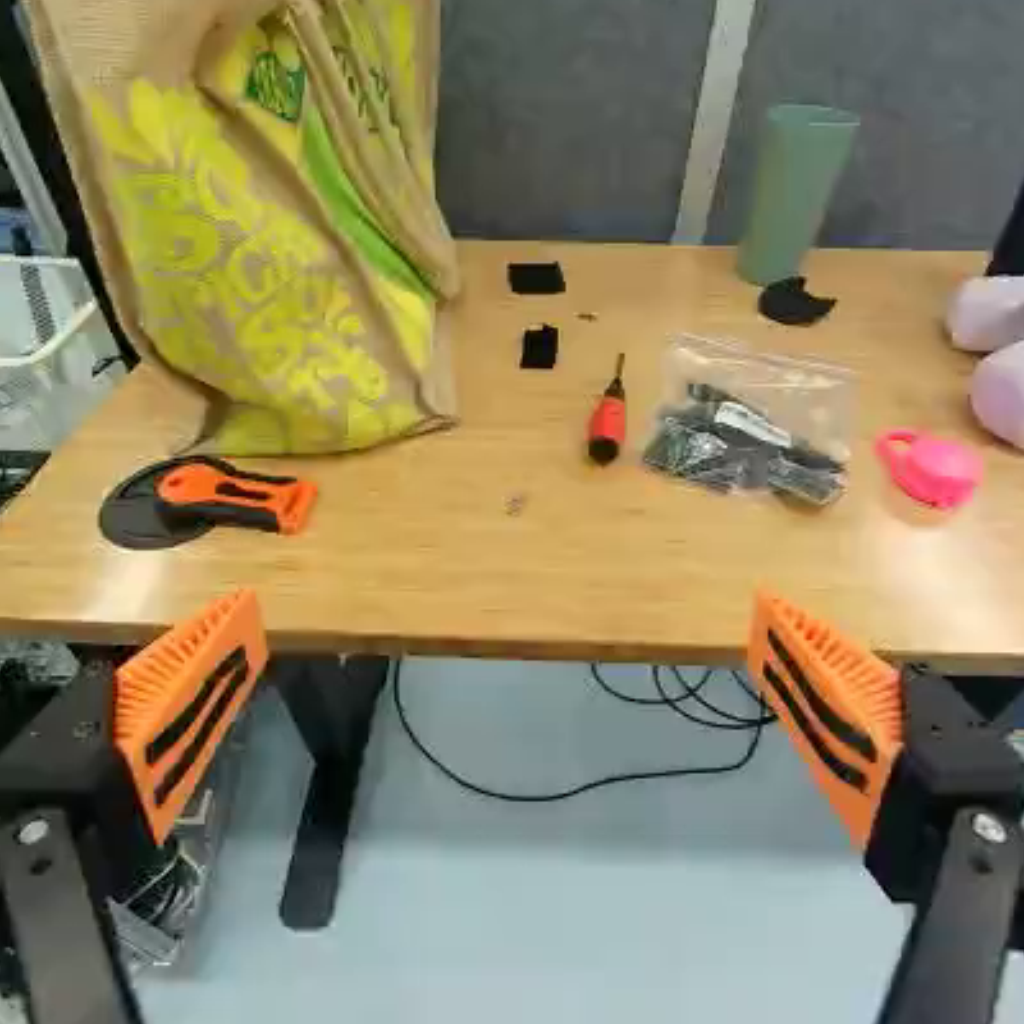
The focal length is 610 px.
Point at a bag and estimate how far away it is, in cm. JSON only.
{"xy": [272, 244], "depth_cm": 35.7}
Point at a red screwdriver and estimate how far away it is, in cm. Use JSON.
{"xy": [610, 410], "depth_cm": 46.1}
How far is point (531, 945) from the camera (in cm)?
76.5
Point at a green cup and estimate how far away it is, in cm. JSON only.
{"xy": [802, 147], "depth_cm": 59.4}
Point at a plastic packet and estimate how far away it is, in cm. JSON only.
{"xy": [751, 418], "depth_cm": 45.5}
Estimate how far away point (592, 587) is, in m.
0.37
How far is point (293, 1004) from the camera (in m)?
0.72
